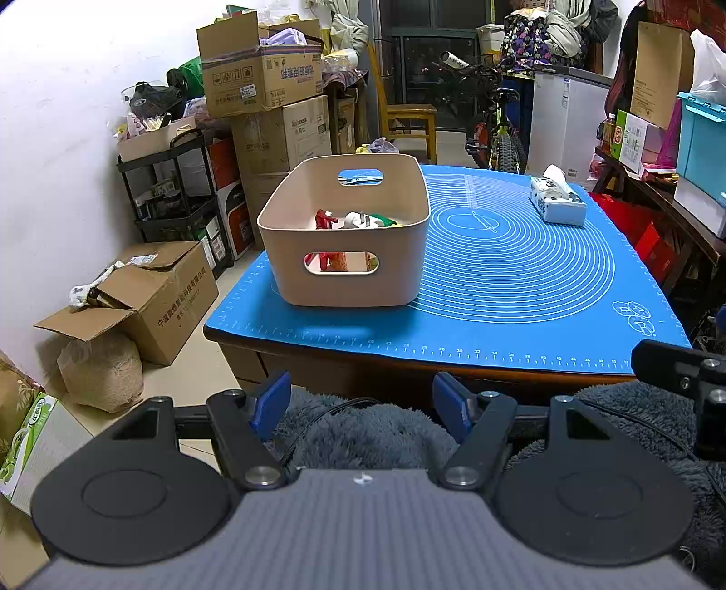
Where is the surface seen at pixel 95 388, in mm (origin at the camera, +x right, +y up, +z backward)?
(-783, -268, -722)

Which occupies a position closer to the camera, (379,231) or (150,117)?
(379,231)

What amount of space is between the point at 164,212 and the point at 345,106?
45.87 inches

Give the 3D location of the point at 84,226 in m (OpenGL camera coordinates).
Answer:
(-1.044, 0.256, -0.910)

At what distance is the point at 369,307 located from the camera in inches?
16.62

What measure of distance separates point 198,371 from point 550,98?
2149 millimetres

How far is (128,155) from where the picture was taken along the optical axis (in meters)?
0.931

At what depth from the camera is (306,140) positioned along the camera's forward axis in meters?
1.230

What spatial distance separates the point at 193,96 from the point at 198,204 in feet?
1.676

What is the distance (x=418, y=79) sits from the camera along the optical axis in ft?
9.411

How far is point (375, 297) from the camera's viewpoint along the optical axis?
402mm

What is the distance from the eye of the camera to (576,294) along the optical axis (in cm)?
42.1

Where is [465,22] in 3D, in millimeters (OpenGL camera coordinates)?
(960, 2636, -2371)

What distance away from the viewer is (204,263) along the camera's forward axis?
1.126 metres

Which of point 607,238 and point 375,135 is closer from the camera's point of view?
point 607,238

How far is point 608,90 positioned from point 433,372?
5.833 feet

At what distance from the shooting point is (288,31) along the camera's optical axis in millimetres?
982

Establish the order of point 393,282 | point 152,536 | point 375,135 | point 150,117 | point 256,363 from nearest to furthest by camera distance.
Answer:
1. point 152,536
2. point 393,282
3. point 256,363
4. point 150,117
5. point 375,135

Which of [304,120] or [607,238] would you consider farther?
[304,120]

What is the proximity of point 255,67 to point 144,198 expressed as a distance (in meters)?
0.684

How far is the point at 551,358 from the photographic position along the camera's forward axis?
0.337 m

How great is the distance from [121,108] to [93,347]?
94.4cm

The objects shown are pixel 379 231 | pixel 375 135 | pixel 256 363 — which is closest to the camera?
pixel 379 231
